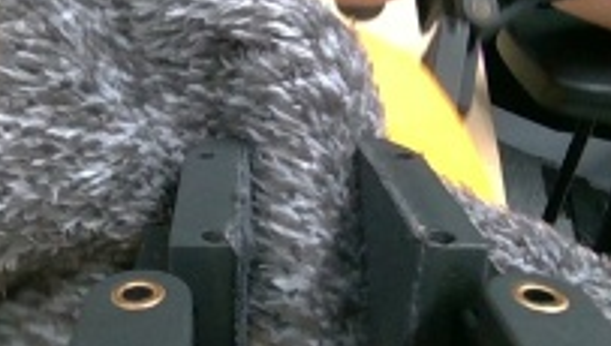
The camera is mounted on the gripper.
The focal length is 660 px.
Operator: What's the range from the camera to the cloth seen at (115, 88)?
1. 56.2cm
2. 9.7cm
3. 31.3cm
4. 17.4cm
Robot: 2. 9.7cm
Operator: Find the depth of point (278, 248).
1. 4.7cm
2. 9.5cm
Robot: 2. 9.5cm
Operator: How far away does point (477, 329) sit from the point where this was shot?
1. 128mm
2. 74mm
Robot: 2. 74mm
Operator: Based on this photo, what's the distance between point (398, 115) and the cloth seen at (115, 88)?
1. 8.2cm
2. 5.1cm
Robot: 1. 8.2cm
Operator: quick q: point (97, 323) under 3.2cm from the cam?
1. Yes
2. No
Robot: 2. No
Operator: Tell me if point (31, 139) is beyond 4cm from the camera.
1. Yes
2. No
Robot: 1. Yes
